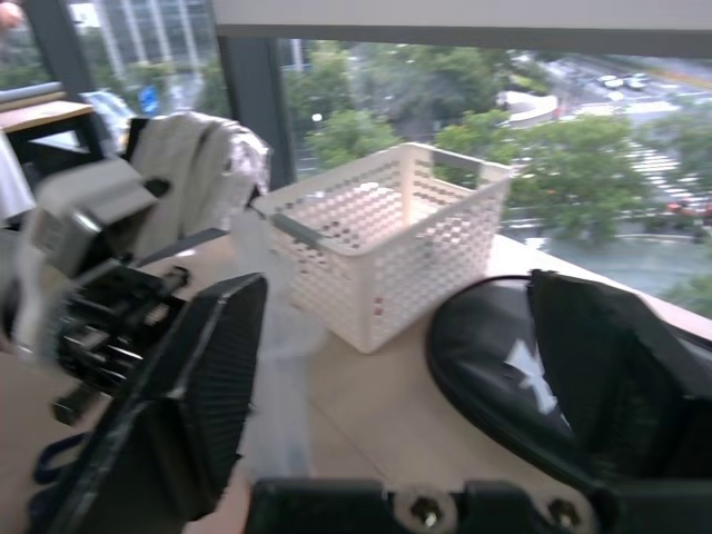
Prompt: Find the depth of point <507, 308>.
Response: 42.9 centimeters

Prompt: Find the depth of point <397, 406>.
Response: 38.5 centimeters

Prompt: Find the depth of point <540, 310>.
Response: 9.4 centimeters

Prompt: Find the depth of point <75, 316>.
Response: 22.0 centimeters

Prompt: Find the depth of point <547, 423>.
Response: 33.0 centimeters

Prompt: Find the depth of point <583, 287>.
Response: 8.1 centimeters

